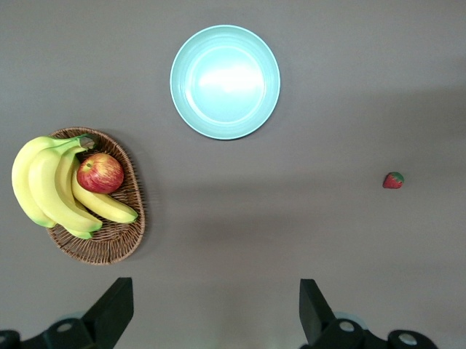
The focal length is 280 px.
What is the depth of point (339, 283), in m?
0.597
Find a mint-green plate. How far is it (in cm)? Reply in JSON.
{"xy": [225, 81], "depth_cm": 51.9}
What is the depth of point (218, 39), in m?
0.501
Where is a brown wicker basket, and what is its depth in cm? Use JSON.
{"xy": [110, 243], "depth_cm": 57.8}
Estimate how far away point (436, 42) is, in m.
0.502
